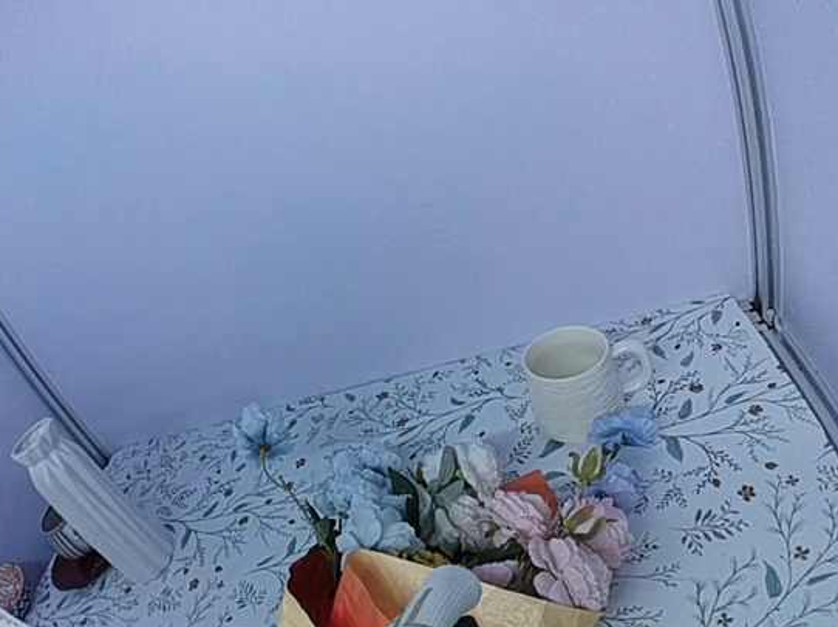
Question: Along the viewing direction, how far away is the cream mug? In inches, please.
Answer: ~18.9 in

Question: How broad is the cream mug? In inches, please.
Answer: ~4.2 in

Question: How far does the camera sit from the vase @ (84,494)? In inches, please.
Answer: ~19.9 in

